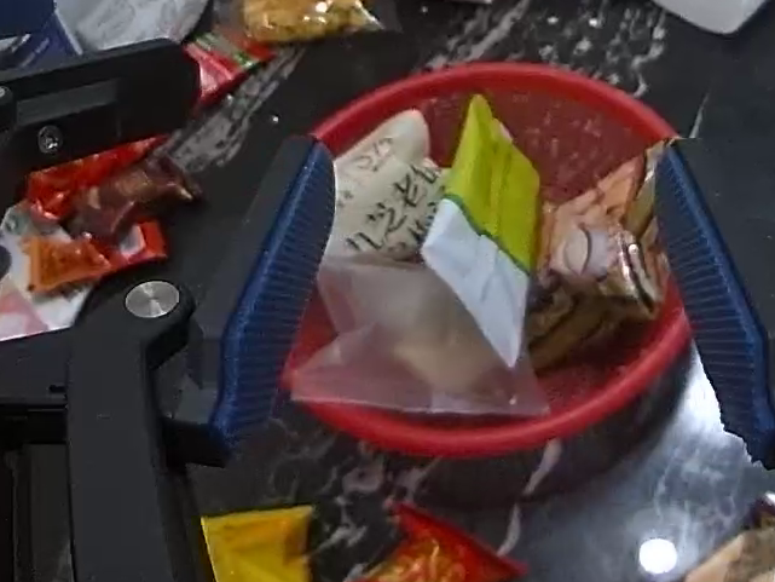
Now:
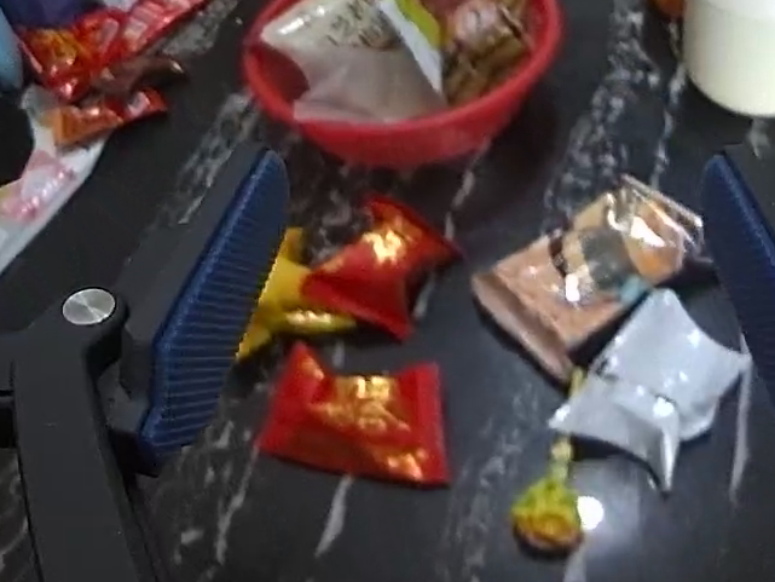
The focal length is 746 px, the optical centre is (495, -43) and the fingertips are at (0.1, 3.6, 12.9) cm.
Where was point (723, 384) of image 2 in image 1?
out of view
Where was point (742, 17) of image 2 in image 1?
out of view
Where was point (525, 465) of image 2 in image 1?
out of view
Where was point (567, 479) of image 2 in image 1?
out of view
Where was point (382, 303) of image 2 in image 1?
out of view
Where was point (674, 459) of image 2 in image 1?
out of view
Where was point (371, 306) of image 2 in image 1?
out of view
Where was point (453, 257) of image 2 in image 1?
[512, 576]
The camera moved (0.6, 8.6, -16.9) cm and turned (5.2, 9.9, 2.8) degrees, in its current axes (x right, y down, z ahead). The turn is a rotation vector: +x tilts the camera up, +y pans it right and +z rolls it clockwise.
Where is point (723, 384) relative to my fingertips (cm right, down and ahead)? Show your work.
In image 1: out of view, so can't triangulate
Depth by eye ~ 25.0 cm
Right of the camera ~ 9.0 cm
Down from the camera ~ 16.8 cm
Offset = (right, down, depth) - fingertips = (9.0, 16.8, 25.0) - (0.1, 3.6, 12.9) = (8.9, 13.2, 12.1) cm
Between the fingers? no
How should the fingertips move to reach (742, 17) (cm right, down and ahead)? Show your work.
In image 1: out of view, so can't triangulate
Depth by eye ~ 36.6 cm
Right of the camera ~ 12.7 cm
Down from the camera ~ 3.1 cm
Offset = (right, down, depth) - fingertips = (12.7, 3.1, 36.6) - (0.1, 3.6, 12.9) = (12.6, -0.5, 23.7) cm
Between the fingers? no
